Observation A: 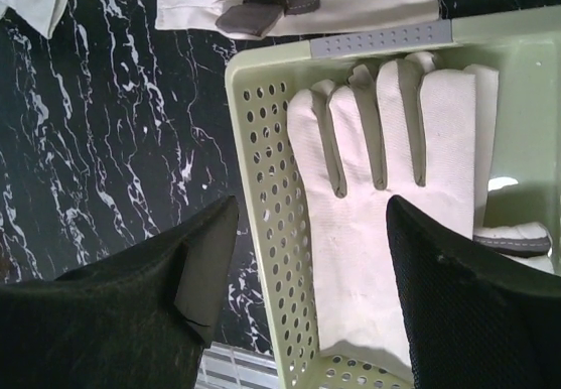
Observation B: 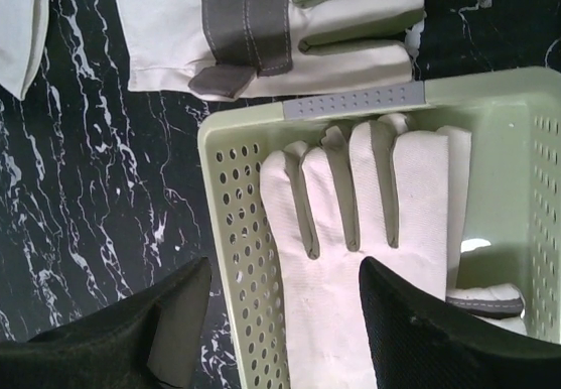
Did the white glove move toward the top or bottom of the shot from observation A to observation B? Bottom.
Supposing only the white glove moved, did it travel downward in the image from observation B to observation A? No.
